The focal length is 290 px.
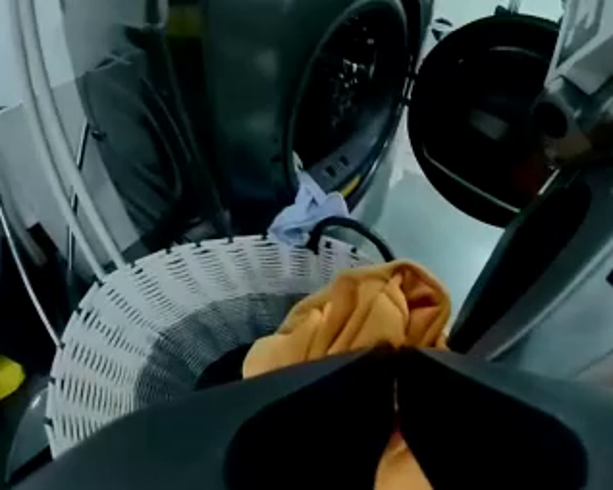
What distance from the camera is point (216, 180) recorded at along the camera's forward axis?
323 mm

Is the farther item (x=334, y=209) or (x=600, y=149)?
(x=334, y=209)

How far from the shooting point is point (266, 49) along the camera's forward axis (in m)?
0.24

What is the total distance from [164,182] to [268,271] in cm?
19.9

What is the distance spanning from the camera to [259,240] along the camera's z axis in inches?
14.45

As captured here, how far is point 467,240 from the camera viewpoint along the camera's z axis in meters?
0.93

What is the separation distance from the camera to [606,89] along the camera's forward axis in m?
0.06

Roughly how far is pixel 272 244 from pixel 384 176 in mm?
506

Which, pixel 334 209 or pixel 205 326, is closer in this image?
pixel 334 209

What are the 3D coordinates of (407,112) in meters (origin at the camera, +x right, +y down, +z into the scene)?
(0.231, -0.317, 0.616)

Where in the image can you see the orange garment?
[351,309]

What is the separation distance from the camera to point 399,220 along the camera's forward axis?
96.6cm

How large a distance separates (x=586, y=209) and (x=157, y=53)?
1.128 ft

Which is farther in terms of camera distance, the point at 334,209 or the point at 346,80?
the point at 346,80

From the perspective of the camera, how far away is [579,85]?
0.07 meters

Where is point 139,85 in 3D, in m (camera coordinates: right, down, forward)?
(-0.202, -0.172, 0.302)

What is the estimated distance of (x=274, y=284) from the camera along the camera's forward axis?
17.43 inches

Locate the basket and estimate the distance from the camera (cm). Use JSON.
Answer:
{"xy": [130, 313], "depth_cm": 37.1}

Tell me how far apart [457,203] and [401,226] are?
1.063 ft
